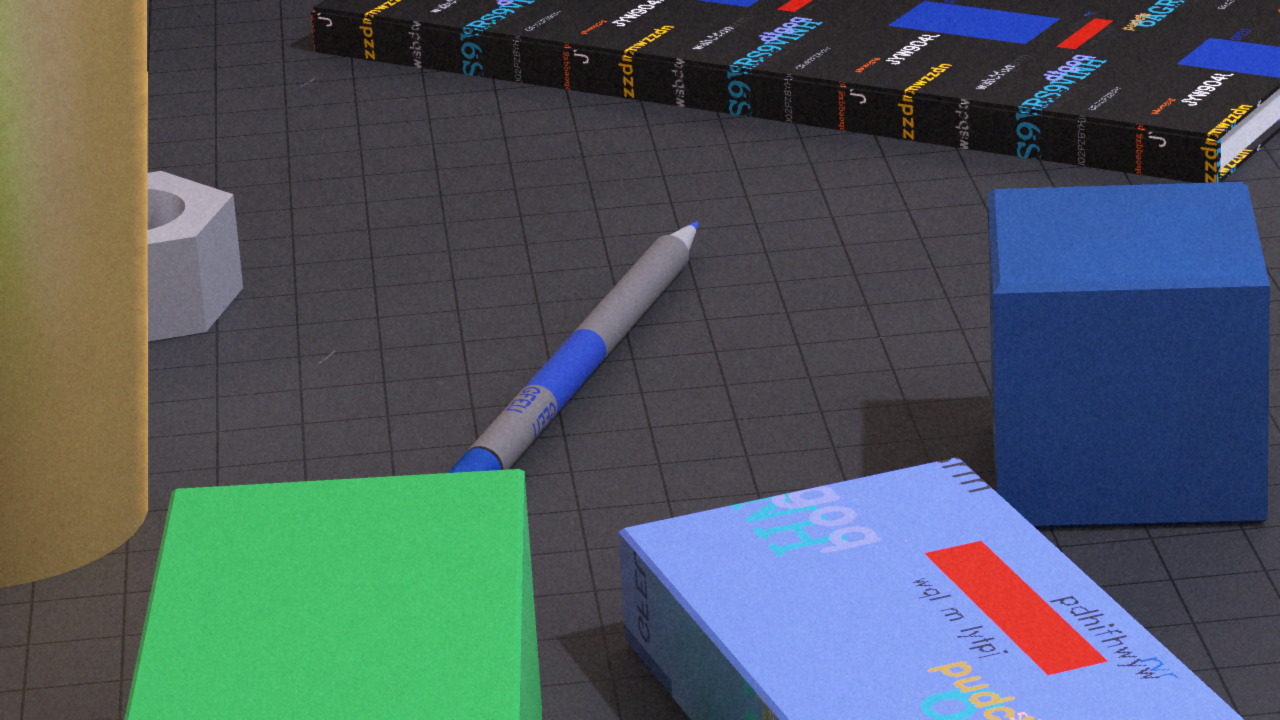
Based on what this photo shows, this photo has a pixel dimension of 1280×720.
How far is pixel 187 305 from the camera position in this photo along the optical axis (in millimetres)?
766

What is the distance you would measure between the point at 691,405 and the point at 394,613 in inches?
6.82

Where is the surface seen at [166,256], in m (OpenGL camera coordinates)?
(-0.091, 0.020, -0.761)

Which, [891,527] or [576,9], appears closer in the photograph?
[891,527]

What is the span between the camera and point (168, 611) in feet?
1.855

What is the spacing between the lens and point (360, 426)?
72.6cm

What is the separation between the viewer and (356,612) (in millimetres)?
562

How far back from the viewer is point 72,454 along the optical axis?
66.8 centimetres

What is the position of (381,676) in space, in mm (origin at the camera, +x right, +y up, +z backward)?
(-36, -44, -544)

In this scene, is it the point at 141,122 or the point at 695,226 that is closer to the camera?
the point at 141,122

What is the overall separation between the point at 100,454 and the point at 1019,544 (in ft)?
0.529

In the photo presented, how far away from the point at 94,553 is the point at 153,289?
95 millimetres

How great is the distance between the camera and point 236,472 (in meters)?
0.710

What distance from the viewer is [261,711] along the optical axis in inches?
21.12

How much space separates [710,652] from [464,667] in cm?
6.5

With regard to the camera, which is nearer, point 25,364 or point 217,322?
point 25,364

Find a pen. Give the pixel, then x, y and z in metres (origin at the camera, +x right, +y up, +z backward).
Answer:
(579, 356), at (-0.011, 0.001, -0.732)

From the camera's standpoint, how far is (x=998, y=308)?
65.4 cm
